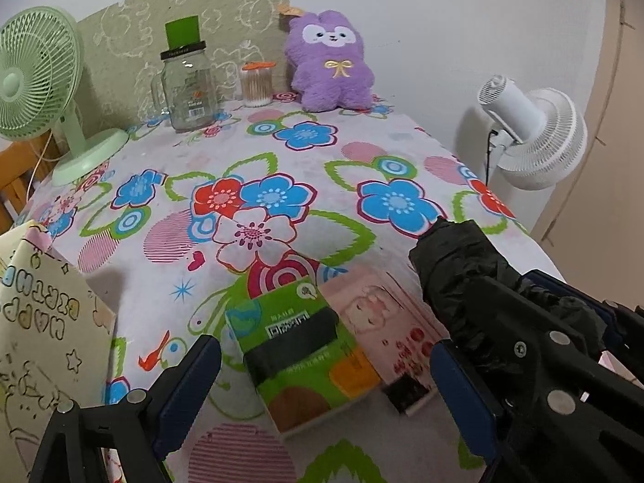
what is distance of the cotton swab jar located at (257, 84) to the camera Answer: 40.5 centimetres
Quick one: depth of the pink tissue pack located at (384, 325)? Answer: 14.7 centimetres
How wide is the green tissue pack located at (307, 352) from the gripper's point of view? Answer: 5.3 centimetres
